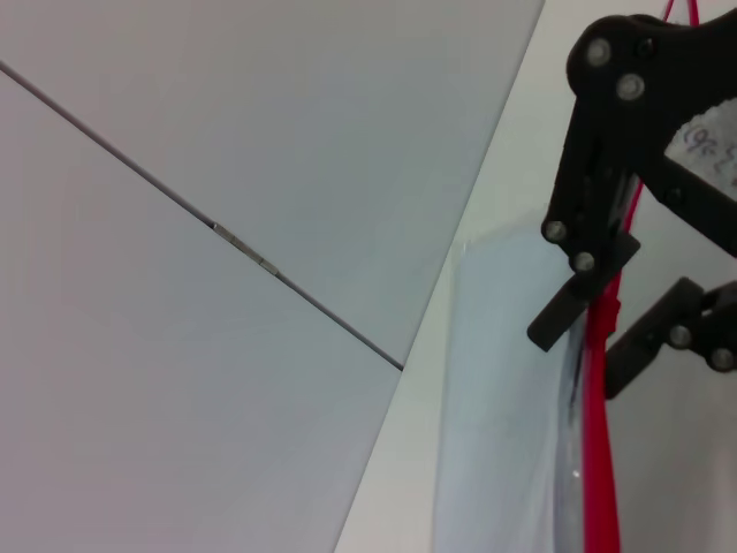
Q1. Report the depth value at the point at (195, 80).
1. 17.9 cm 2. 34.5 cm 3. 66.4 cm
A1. 2

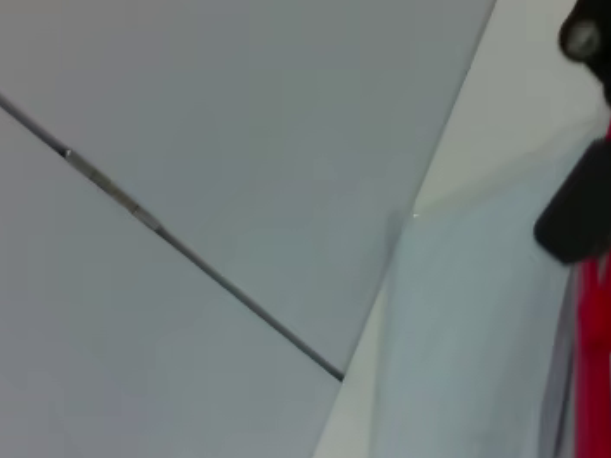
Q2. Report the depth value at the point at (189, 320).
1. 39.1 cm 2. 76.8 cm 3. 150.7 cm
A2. 1

